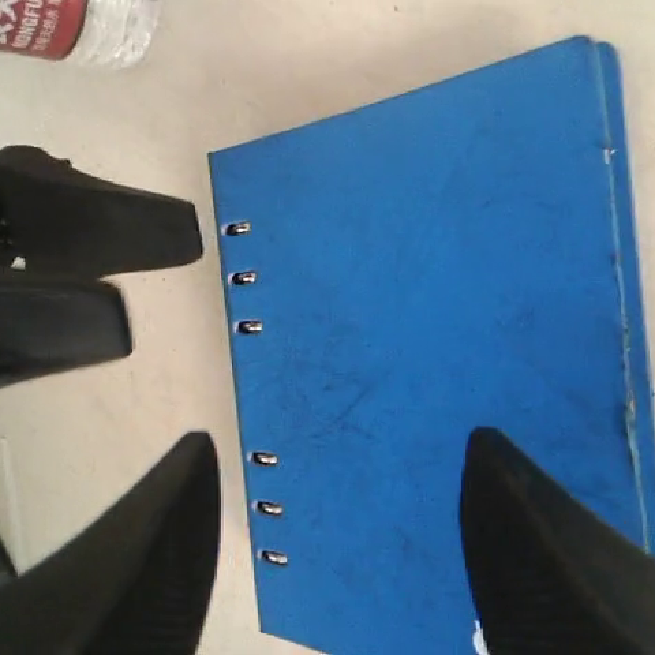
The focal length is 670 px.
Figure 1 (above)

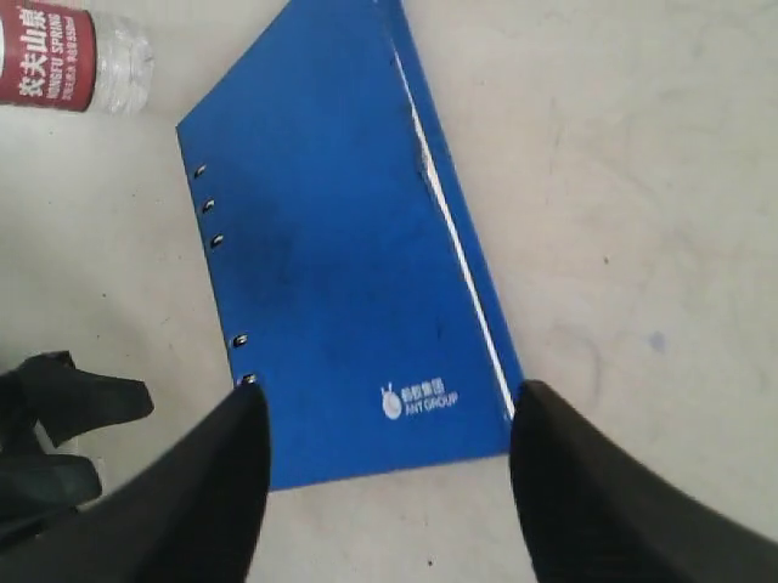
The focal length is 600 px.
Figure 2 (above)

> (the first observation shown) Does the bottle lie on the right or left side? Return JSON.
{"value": "left"}
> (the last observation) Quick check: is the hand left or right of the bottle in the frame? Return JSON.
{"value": "right"}
